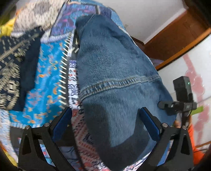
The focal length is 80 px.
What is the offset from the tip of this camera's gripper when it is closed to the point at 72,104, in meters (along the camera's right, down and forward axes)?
(-0.059, 0.001, 0.001)

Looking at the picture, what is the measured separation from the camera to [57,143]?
0.295 feet

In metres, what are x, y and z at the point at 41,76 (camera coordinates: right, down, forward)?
(-0.122, -0.016, 0.119)

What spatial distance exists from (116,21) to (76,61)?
1.676 ft

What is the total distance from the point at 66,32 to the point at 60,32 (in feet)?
0.08

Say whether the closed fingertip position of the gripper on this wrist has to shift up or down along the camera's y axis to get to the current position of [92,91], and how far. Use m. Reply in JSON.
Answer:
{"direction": "up", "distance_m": 0.026}

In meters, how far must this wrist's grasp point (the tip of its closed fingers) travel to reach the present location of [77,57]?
0.12

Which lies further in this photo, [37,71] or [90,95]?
[37,71]

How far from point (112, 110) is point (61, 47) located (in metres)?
0.16

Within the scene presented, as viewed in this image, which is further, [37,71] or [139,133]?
[37,71]

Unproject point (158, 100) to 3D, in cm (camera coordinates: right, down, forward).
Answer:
(13.1, 3.9, 16.7)

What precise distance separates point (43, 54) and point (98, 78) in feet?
0.55

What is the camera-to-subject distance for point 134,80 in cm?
12.3

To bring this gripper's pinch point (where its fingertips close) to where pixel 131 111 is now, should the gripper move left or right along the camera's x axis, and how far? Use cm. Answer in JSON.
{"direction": "right", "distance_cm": 3.5}

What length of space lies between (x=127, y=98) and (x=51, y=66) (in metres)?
0.15

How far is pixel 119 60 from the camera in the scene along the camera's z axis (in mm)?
125

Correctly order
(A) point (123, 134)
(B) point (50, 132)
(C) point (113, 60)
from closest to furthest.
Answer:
(B) point (50, 132) < (A) point (123, 134) < (C) point (113, 60)

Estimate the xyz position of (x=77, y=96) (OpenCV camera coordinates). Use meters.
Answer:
(-0.051, 0.021, 0.142)

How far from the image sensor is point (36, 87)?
107mm

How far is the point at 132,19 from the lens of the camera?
1.15 metres

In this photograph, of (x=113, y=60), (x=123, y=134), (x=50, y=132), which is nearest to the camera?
(x=50, y=132)

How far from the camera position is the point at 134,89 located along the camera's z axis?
4.65 inches

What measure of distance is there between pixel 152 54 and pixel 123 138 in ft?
7.09

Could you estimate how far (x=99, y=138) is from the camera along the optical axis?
8.7 cm

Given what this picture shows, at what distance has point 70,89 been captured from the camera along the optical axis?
13.7 centimetres

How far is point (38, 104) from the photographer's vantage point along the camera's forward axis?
0.331 ft
